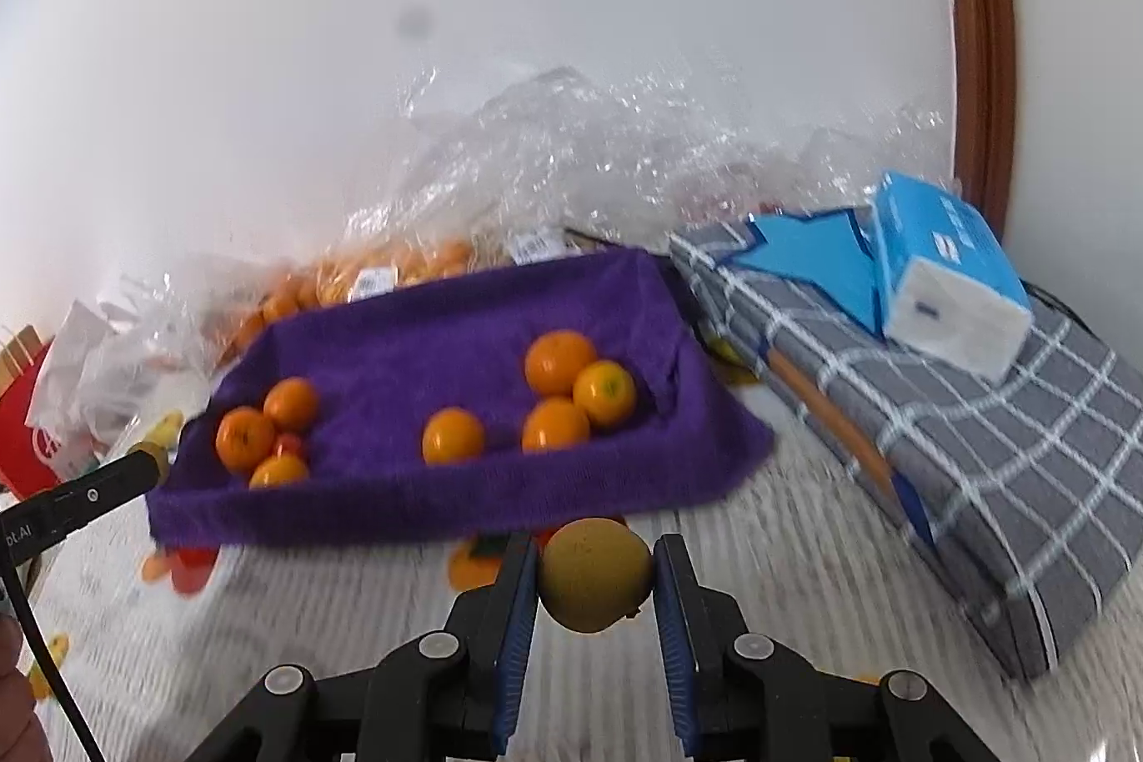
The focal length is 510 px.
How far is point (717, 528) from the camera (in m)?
0.22
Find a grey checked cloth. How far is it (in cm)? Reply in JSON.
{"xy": [1033, 482], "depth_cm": 17.3}
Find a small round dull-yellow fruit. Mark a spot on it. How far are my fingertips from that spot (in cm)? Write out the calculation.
Where the fingertips would meet: pixel (600, 560), depth ≈ 12.9 cm
Small round dull-yellow fruit: pixel (593, 564), depth ≈ 10.6 cm
Ahead = object depth − fingertip depth = 10.6 − 12.9 = -2.3 cm
Right of the fingertips ≈ -0.2 cm
Down from the fingertips ≈ -0.6 cm
Straight-line distance = √(ahead² + right² + down²) = √((-2.3)² + (-0.2)² + (-0.6)²) = 2.4 cm
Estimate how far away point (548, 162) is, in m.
0.43
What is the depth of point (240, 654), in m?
0.19
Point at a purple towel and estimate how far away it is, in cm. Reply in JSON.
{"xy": [384, 361], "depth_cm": 36.2}
